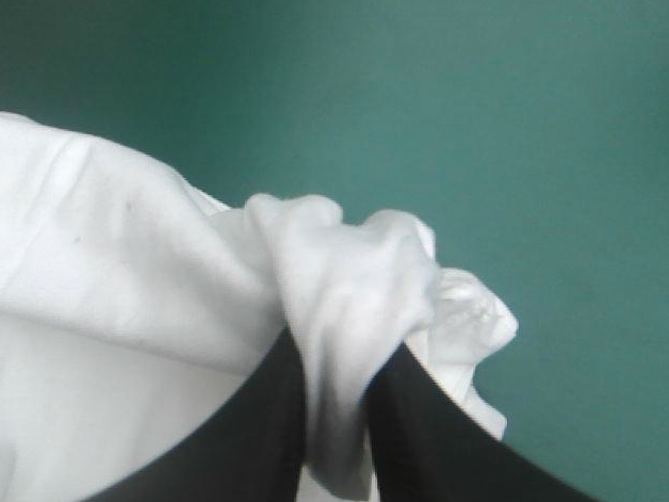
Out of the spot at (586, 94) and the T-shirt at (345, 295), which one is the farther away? the spot at (586, 94)
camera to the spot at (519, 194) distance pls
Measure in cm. 20.0 centimetres
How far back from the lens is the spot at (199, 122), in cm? 20.3 centimetres
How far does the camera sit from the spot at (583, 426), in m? 0.194 metres
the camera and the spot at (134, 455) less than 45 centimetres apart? yes
